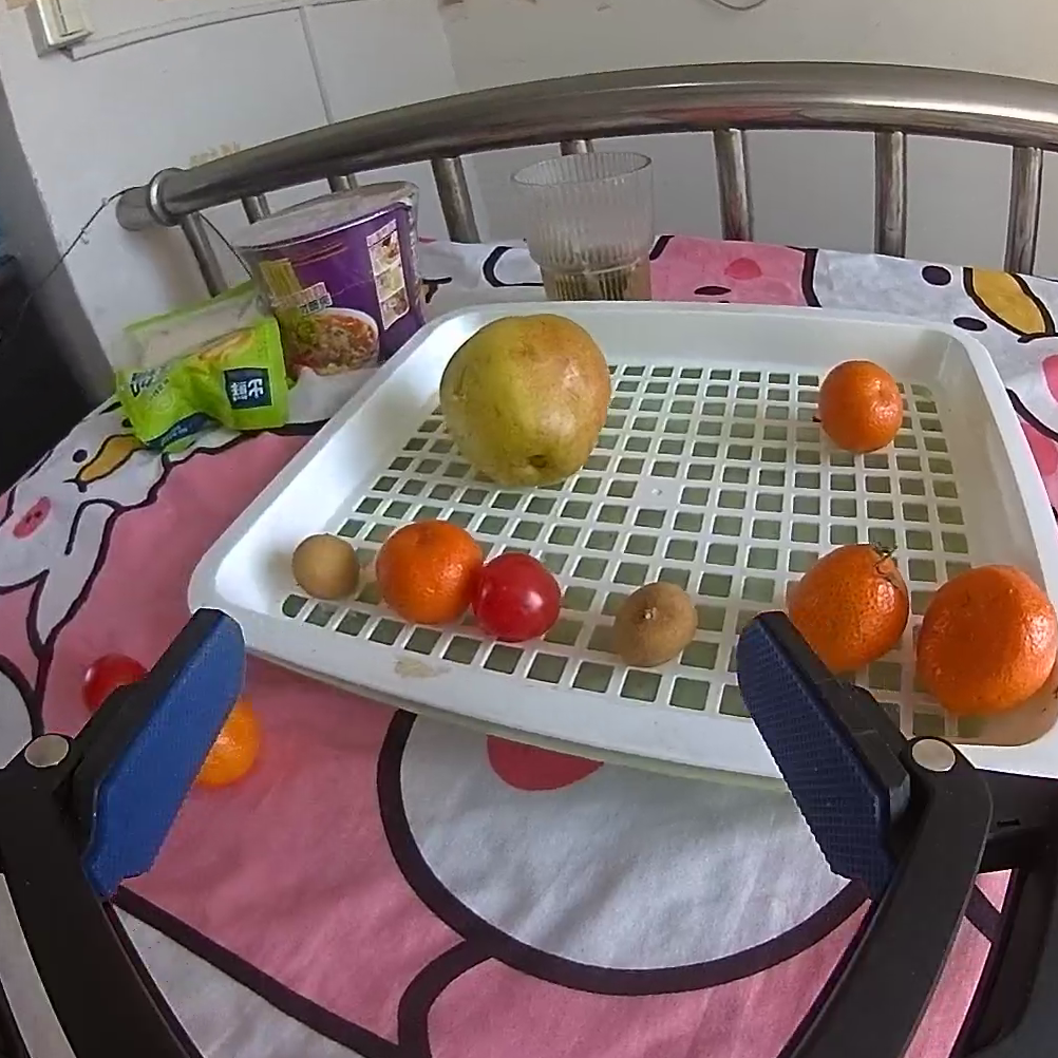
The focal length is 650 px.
Input: To move the large orange @ (990, 624) to the centre of the picture, should it be slid left or right?
Output: left
Input: If I push the tray @ (714, 486) from its left side, will it move toward the centre or away from the centre of the photo?
Output: away from the centre
Input: Mirror the photo across its vertical centre line. From the small brown fruit @ (656, 619), which way is the large orange @ (990, 624) now, left or right?
Output: left
Input: For someone facing the lens head-on, which arm, left or right, could reach the tray @ (714, 486) without crossing their body?
Output: left
